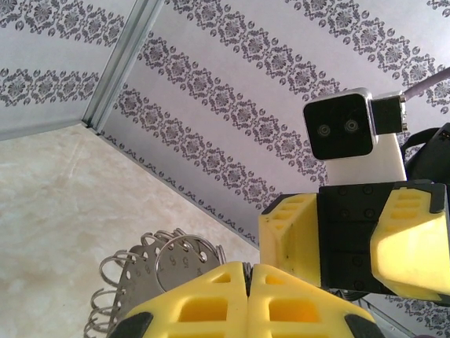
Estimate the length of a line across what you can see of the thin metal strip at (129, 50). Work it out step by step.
Physical span ≈ 4.4 cm
Edges: (117, 44), (136, 54)
Span in pixels = sqrt((136 - 117)^2 + (54 - 44)^2) = 21 px
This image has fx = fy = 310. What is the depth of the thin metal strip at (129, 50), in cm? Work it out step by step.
Depth = focal length * physical span / span in pixels = 310 * 4.4 / 21 = 65.0 cm
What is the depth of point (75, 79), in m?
0.623
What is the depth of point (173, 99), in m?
0.710
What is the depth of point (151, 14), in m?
0.657
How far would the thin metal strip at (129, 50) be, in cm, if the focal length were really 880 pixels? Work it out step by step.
Depth = focal length * physical span / span in pixels = 880 * 4.4 / 21 = 184.4 cm
